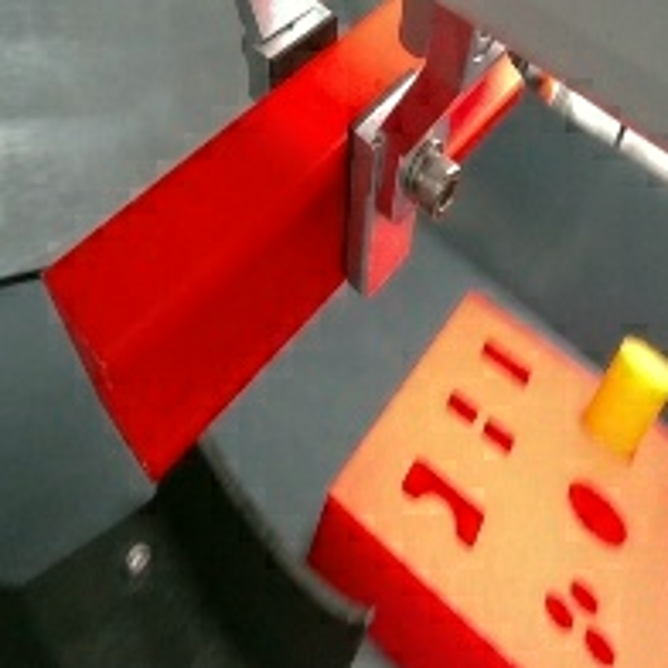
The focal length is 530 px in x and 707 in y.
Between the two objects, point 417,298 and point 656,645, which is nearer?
point 656,645

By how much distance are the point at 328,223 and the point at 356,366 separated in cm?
29.5

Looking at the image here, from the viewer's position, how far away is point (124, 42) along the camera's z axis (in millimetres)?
425

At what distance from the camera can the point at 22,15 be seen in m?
0.369

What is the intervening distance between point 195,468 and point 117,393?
6.05 inches

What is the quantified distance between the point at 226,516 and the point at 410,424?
0.120 meters

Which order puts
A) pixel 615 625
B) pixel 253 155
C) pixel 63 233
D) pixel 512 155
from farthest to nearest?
1. pixel 512 155
2. pixel 63 233
3. pixel 615 625
4. pixel 253 155

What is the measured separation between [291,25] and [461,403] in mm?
252

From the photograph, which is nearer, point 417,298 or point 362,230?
point 362,230

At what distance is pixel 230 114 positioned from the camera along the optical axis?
49.3 cm

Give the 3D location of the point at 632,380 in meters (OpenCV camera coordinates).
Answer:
(0.185, 0.021, 0.338)

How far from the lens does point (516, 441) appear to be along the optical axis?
0.331m

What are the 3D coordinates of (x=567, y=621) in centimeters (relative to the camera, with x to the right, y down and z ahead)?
(11.2, 10.4, 26.1)

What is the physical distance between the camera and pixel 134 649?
22.5 centimetres

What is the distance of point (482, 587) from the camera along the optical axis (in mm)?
251

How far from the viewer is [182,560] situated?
25.8cm

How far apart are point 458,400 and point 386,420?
64 mm

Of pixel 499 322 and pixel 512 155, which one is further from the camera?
pixel 512 155

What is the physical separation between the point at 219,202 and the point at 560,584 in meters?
0.239

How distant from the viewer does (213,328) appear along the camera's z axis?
0.357 feet

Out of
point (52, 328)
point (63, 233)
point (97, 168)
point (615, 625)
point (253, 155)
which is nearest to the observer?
point (253, 155)

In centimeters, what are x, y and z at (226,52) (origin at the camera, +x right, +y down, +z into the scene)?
(-10.3, -20.2, 50.1)

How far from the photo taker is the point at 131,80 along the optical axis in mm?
424
